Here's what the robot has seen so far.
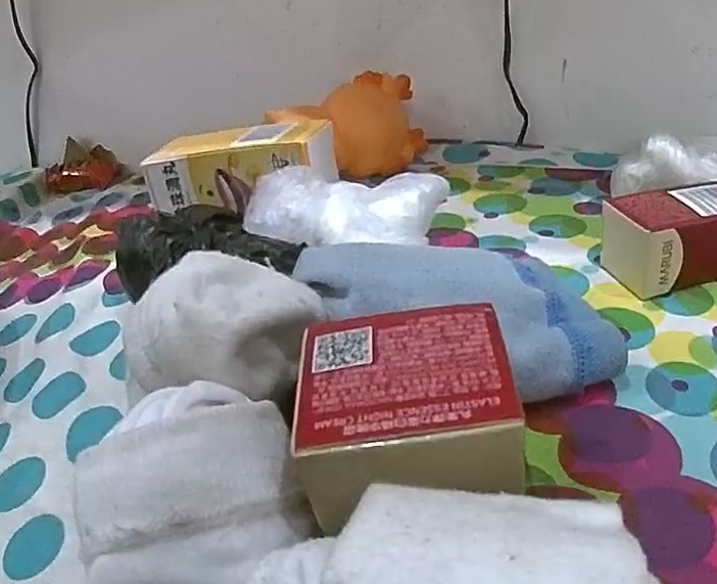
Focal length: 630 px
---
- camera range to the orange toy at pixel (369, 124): 31cm
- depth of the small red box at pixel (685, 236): 20cm
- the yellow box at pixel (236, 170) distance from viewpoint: 27cm
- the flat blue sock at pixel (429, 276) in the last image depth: 18cm
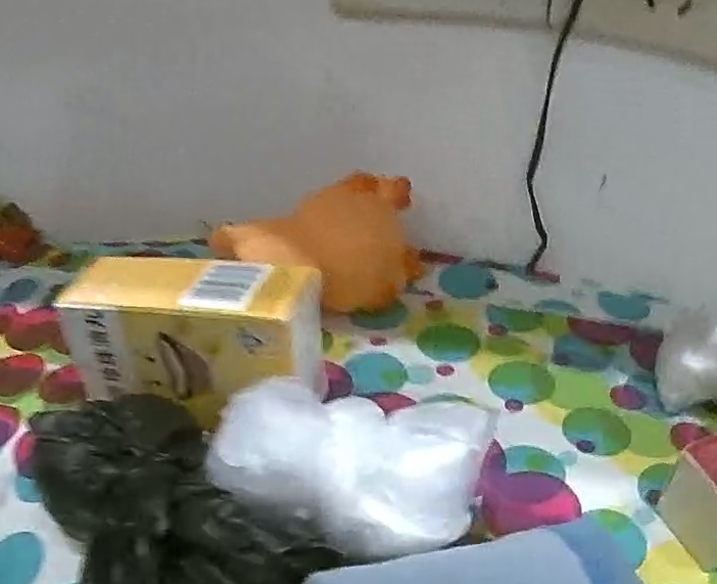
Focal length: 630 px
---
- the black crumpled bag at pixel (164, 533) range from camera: 13cm
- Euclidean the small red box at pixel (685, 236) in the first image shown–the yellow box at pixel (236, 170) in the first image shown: 18cm
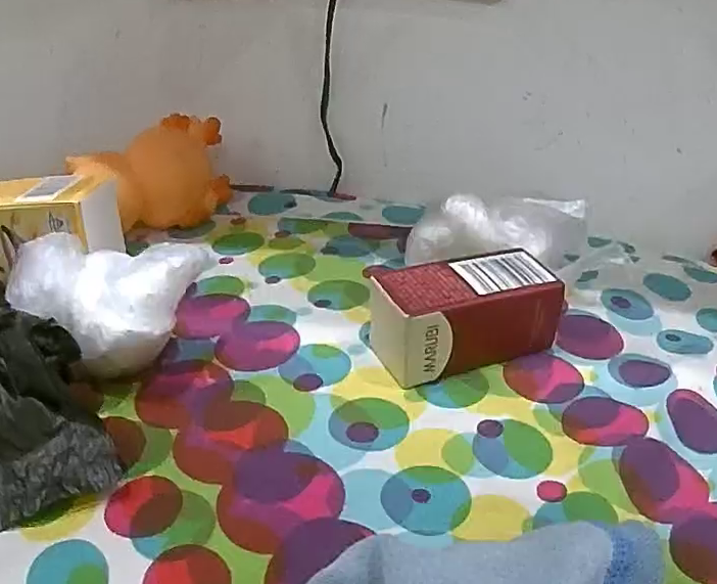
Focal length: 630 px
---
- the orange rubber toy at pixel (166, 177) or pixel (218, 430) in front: pixel (218, 430)
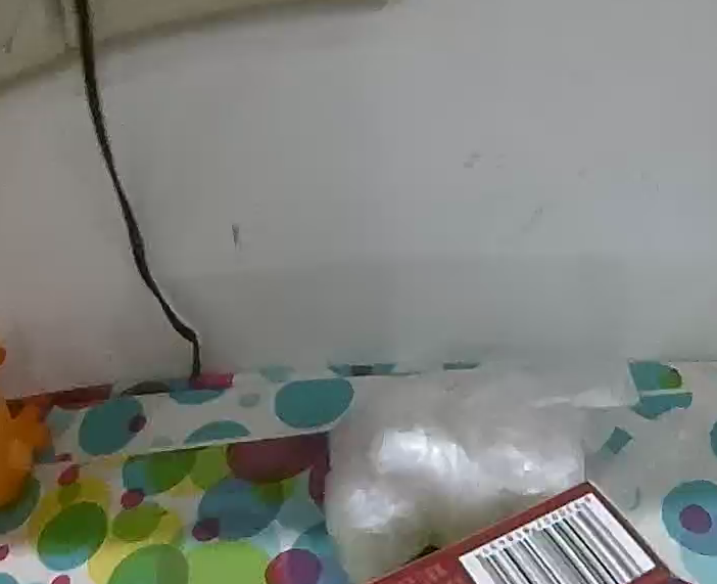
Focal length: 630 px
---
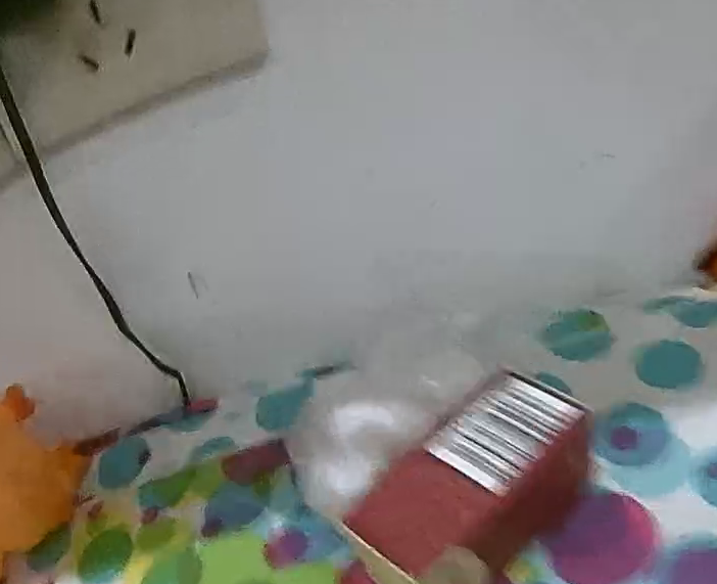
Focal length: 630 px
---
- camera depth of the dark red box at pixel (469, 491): 13cm
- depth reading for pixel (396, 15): 17cm
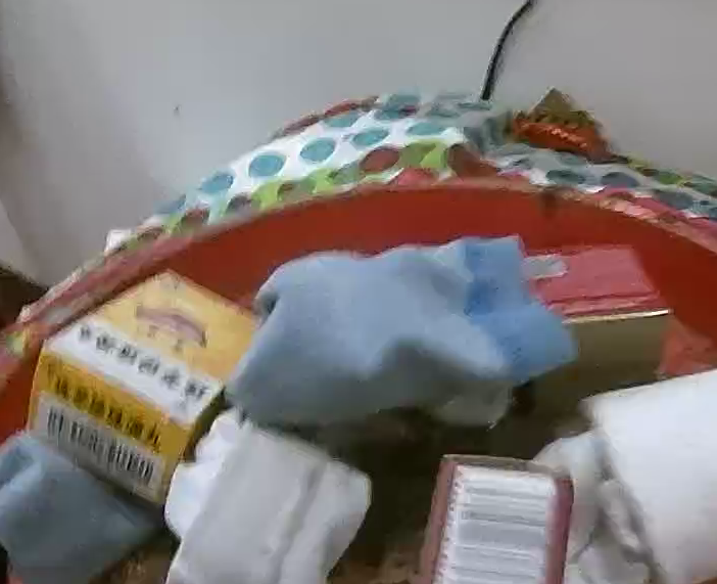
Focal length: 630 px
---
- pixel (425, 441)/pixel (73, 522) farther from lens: pixel (425, 441)
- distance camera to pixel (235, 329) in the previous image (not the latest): 23cm
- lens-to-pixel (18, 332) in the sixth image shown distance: 34cm
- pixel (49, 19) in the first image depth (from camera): 40cm
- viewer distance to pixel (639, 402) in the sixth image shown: 14cm
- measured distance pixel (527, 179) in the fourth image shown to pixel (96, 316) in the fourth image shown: 14cm
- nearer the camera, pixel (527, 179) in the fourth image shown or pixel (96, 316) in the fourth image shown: pixel (527, 179) in the fourth image shown
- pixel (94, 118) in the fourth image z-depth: 16cm
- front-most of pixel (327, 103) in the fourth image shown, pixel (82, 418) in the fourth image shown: pixel (327, 103) in the fourth image shown
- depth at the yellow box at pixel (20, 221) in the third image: 23cm
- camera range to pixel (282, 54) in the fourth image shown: 16cm
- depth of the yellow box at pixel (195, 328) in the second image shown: 19cm
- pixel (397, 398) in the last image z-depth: 15cm
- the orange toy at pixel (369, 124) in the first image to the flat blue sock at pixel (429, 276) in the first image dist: 16cm
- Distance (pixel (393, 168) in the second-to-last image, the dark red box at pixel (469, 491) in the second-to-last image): 11cm
